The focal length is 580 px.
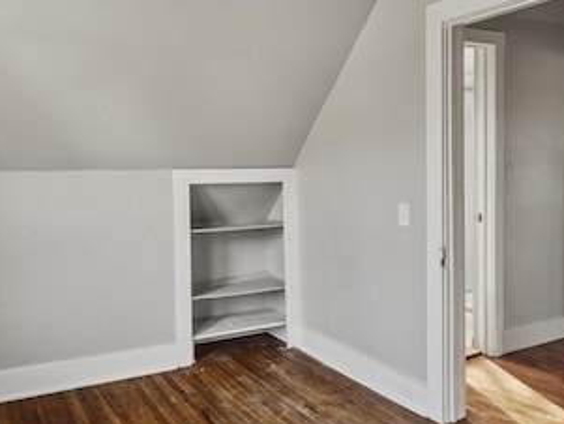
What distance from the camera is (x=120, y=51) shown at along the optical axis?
9.34 ft

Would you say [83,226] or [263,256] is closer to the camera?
[83,226]

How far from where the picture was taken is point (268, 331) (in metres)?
4.29

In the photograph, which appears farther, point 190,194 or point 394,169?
point 190,194

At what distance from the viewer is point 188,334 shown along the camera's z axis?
373 centimetres

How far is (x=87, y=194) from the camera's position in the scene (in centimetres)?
340

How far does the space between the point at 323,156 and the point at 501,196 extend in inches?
47.9

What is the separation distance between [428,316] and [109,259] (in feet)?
6.17

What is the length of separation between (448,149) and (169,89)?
59.6 inches

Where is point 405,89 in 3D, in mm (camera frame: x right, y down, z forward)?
(630, -633, 2959)

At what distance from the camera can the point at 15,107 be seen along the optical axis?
288 cm

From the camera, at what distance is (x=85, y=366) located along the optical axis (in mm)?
3418

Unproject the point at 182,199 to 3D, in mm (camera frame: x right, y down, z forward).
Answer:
(-642, -82, 3674)

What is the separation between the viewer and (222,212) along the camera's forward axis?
13.9 ft

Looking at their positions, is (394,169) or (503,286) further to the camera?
(503,286)

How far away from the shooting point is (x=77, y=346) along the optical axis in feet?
11.2

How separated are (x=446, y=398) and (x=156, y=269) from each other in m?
1.85

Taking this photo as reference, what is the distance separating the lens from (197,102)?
10.8ft

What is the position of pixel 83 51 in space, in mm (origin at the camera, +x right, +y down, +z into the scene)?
(-977, -787, 2765)

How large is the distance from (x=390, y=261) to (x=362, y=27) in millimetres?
1316

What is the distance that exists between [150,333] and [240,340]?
0.80 meters

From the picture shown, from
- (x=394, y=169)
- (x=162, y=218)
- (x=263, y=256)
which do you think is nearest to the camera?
(x=394, y=169)

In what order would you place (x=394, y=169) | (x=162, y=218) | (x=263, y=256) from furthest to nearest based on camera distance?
(x=263, y=256), (x=162, y=218), (x=394, y=169)
